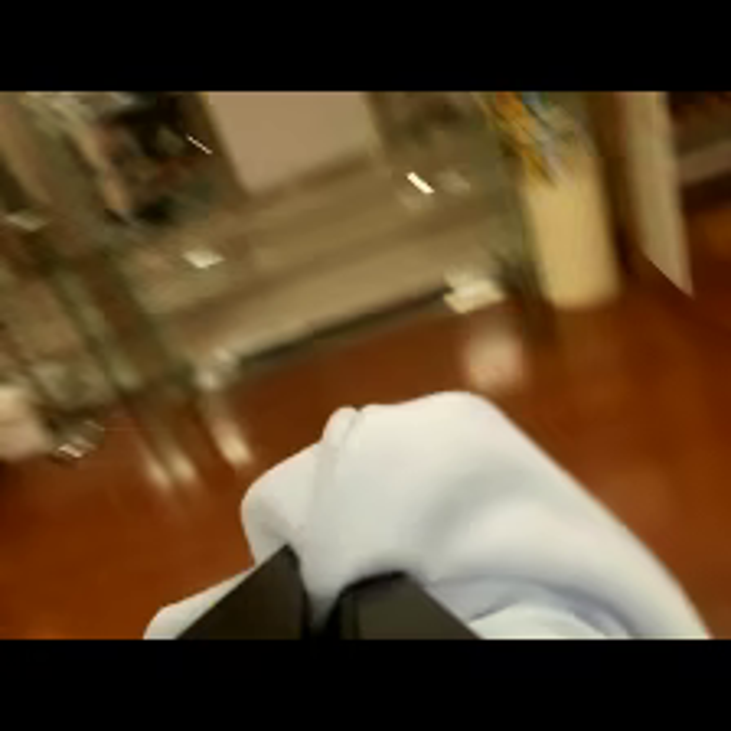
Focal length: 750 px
> what is distance between the surface at (562, 171) and the surface at (429, 298)
I need it in centimetres.
26.4 cm
> depth from camera for the surface at (562, 171)
I need it in centimetres.
95.7 cm
> What depth would a depth sensor at the camera report for the surface at (589, 269)? I need it in centimetres.
102.1 cm
> camera to the surface at (429, 298) distance pls
I need it in centimetres.
113.1 cm
> What depth does the camera see the surface at (569, 217) at? I need it in centimetres.
98.6 cm
